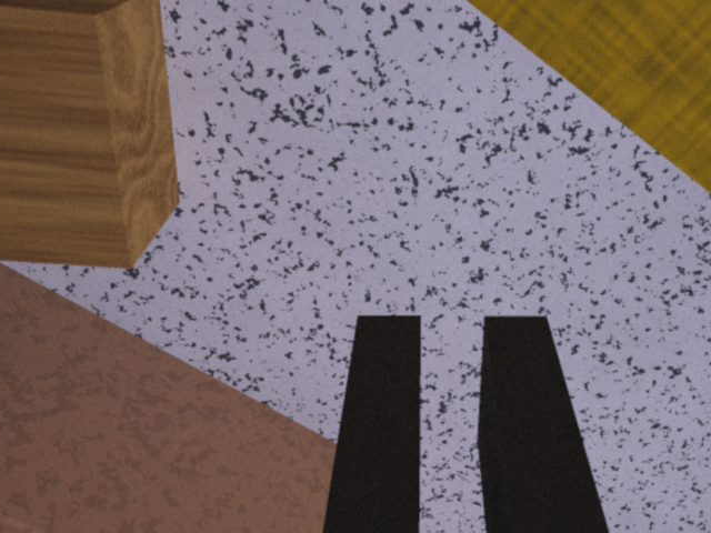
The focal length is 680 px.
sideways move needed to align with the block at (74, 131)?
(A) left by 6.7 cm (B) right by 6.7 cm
A
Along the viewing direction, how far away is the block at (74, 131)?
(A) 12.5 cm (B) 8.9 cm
A
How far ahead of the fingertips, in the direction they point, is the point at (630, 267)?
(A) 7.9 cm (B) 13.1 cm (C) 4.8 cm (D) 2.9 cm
A
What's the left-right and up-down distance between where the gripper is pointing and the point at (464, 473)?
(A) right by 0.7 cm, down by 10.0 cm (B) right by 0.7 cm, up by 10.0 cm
A
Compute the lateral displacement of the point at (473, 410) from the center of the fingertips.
Right by 0.9 cm.
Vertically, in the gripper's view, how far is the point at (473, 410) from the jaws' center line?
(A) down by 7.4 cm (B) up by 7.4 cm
A
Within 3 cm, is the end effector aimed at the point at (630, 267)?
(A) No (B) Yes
A
